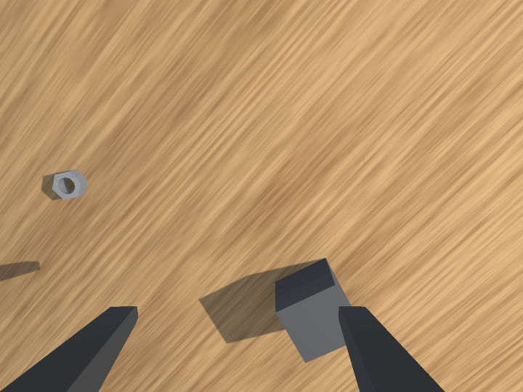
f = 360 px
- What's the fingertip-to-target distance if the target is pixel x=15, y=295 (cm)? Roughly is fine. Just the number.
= 21
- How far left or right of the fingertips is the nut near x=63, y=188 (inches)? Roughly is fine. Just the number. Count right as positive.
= -5
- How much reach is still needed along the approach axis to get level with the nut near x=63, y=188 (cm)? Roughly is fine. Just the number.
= 12
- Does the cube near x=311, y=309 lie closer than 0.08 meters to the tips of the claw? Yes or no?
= No
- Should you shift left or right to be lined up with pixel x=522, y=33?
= right
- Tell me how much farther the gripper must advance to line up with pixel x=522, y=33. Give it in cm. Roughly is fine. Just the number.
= 12
